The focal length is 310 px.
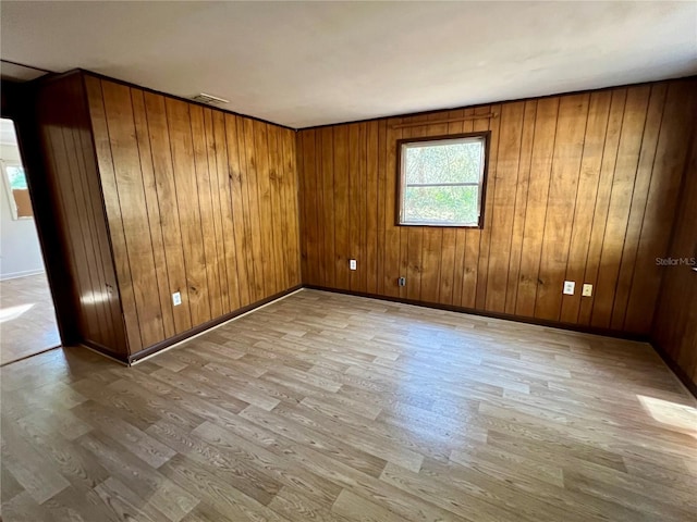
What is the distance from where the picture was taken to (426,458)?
1583 mm

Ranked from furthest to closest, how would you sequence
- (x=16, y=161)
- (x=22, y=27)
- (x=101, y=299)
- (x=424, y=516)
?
(x=16, y=161) → (x=101, y=299) → (x=22, y=27) → (x=424, y=516)

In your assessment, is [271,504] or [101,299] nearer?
[271,504]

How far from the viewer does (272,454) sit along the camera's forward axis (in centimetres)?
163

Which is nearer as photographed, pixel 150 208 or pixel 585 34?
pixel 585 34

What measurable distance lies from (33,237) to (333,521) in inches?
285

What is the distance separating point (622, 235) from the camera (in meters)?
2.70

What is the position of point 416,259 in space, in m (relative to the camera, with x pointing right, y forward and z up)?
(0.80, 3.63, 0.02)

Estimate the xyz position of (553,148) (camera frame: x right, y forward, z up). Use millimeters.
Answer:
(1875, 2811, 1029)

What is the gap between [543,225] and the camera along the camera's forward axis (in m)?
2.96

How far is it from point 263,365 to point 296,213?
7.65 ft

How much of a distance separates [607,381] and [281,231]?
3.52 m

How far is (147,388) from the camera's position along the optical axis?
2.20 m

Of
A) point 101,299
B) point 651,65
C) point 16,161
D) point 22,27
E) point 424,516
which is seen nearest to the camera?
point 424,516

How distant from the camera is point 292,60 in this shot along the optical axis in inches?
77.3

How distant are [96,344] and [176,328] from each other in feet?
2.26

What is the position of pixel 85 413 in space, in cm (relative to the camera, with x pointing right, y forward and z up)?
(-167, 196, -97)

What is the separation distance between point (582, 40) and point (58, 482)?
3.60 metres

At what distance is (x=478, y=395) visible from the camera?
208cm

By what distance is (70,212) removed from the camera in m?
2.54

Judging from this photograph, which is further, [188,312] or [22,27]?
[188,312]

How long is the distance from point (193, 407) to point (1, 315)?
11.3 ft

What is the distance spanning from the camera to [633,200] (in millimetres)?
2621
